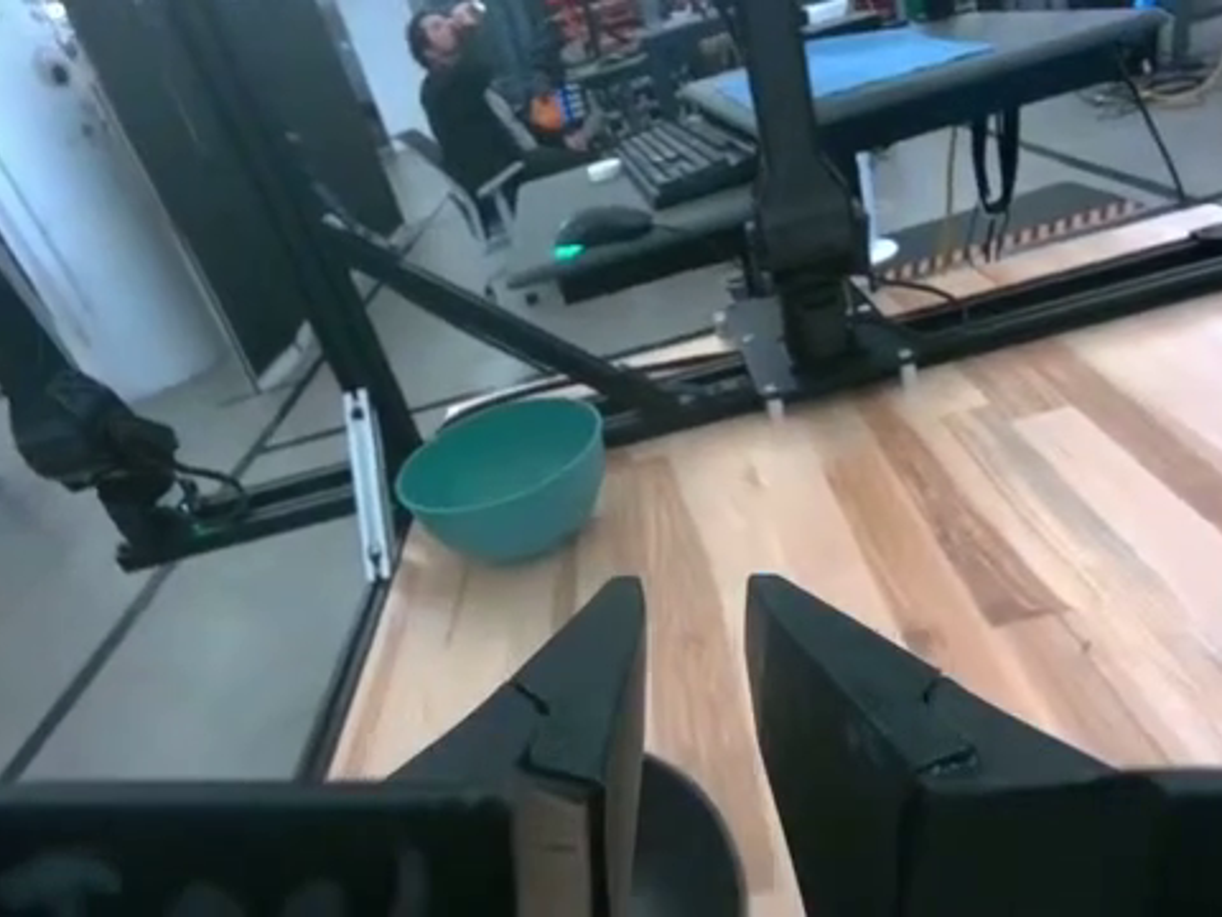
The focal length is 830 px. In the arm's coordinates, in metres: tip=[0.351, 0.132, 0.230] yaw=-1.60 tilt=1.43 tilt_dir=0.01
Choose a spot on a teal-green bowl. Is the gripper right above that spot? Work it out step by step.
Teal-green bowl: pixel (490, 518)
Spot straight below the gripper: below the image
Error right in the image ~ -0.137 m
Error up in the image ~ 0.355 m
Image right, in the arm's axes = (cos(yaw), sin(yaw)) = (cos(-1.60), sin(-1.60)) = (-0.029, -1.000)
Image up, in the arm's axes = (-sin(yaw), cos(yaw)) = (1.000, -0.029)
Move = error right * image right + error up * image up = -0.137 * (-0.029, -1.000) + 0.355 * (1.000, -0.029) = (0.359, 0.127) m
Target = tip + move = (0.351, 0.132) + (0.359, 0.127) = (0.710, 0.259) m
Distance to move = sqrt(0.359**2 + 0.127**2) = 0.381 m
Lined up (within 0.02 m)? 0.381 >= 0.02, so no
